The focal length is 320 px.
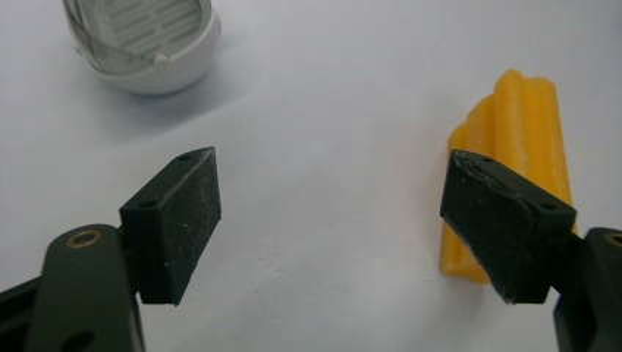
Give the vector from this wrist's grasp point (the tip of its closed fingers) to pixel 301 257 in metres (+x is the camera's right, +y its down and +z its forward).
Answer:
(-0.010, 0.052, 0.080)

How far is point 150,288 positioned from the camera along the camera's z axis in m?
0.07

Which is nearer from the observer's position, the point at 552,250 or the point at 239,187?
the point at 552,250

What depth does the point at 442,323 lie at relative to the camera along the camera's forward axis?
0.18m

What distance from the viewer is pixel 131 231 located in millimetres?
71

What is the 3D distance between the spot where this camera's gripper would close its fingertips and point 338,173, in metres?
0.11

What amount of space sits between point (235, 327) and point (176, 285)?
105 millimetres

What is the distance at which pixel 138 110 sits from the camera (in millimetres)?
226

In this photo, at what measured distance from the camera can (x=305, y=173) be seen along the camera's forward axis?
8.45 inches

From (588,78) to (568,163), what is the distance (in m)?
0.11

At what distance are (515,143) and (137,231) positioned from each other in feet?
0.56

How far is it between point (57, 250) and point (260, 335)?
12.4cm

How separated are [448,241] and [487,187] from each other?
122mm

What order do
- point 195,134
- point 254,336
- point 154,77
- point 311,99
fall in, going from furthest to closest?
point 311,99, point 195,134, point 154,77, point 254,336

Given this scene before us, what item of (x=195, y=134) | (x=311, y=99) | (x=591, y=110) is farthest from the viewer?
(x=591, y=110)

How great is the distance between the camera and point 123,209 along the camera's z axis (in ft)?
0.23

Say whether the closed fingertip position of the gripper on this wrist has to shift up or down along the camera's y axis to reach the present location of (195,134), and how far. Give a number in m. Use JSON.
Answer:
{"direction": "up", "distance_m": 0.025}

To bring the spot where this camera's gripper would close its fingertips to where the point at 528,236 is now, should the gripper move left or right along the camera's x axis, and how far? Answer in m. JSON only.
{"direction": "right", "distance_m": 0.044}

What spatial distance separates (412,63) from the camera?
0.28 metres

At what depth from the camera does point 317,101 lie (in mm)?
245

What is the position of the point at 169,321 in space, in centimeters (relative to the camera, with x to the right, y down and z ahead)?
(-7.4, 7.6, 16.6)

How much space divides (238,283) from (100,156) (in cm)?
12.5

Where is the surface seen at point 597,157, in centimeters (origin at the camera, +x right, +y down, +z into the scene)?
(22.4, -1.5, 24.7)

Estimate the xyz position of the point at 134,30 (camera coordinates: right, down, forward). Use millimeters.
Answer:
(-123, -102, 220)

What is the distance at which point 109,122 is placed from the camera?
219 millimetres

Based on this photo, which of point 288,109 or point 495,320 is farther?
point 288,109

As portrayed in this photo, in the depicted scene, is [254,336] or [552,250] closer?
[552,250]
